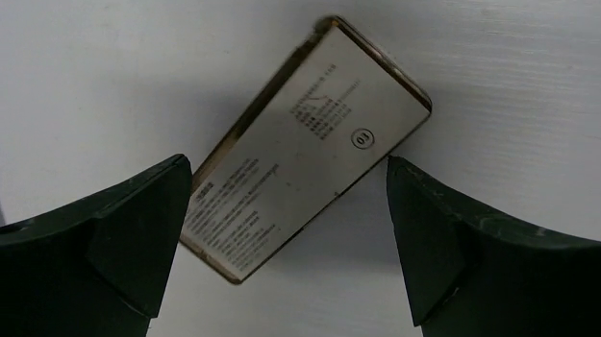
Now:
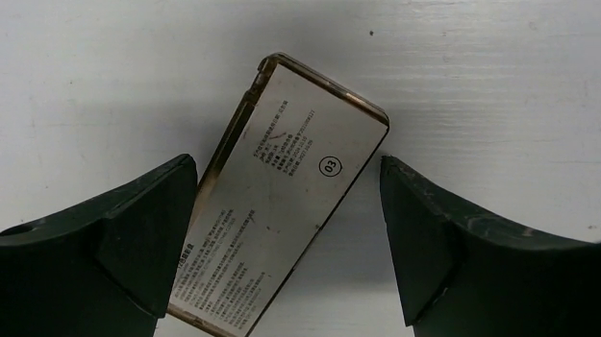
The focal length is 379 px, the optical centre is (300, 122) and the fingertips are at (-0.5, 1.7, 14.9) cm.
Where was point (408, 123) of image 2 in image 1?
[450, 107]
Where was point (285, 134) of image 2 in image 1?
[325, 98]
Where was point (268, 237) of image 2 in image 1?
[287, 193]
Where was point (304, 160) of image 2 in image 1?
[338, 127]
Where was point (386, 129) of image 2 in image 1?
[427, 113]
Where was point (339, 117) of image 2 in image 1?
[383, 92]
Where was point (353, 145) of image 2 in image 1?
[390, 122]
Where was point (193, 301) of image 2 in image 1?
[202, 236]
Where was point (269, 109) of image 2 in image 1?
[316, 70]
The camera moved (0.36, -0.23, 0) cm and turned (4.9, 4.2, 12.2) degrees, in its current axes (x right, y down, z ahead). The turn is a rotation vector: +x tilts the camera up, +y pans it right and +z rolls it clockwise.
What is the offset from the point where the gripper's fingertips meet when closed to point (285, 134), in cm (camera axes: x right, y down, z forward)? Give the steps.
In image 1: (325, 98)
Lens distortion: small
With the camera's turn undone = (325, 98) rotated by (-4.9, -4.2, -12.2) degrees = (295, 128)
Parallax in x = 295 - 285 = 10 px
Pixels from centre = 295 - 300 = -5 px
Depth = (focal length · move right - pixels from centre · move ahead) / parallax = (379 · 0.36 - (-5) · 0) / 10 = (136.44 - 0) / 10 = 136.44 / 10 = 13.6 cm
Right of the camera = (x - centre x) · depth / focal length = (285 - 300) · 13.6 / 379 = -0.5 cm
Down from the camera = (y - centre y) · depth / focal length = (134 - 122) · 13.6 / 379 = 0.4 cm
Offset = (right, down, depth) - fingertips = (-0.5, 0.4, 13.6) - (-0.5, 1.7, 14.9) = (0.0, -1.3, -1.3) cm
Between the fingers? no
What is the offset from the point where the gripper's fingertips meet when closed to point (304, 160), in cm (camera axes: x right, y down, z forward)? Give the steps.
In image 1: (338, 127)
Lens distortion: small
With the camera's turn undone = (338, 127) rotated by (-4.9, -4.2, -12.2) degrees = (314, 154)
Parallax in x = 314 - 304 = 10 px
Pixels from centre = 314 - 300 = 14 px
Depth = (focal length · move right - pixels from centre · move ahead) / parallax = (379 · 0.36 - 14 · 0) / 10 = (136.44 - 0) / 10 = 136.44 / 10 = 13.6 cm
Right of the camera = (x - centre x) · depth / focal length = (304 - 300) · 13.6 / 379 = 0.1 cm
Down from the camera = (y - centre y) · depth / focal length = (160 - 122) · 13.6 / 379 = 1.4 cm
Offset = (right, down, depth) - fingertips = (0.1, 1.4, 13.6) - (-0.5, 1.7, 14.9) = (0.6, -0.3, -1.3) cm
Between the fingers? maybe
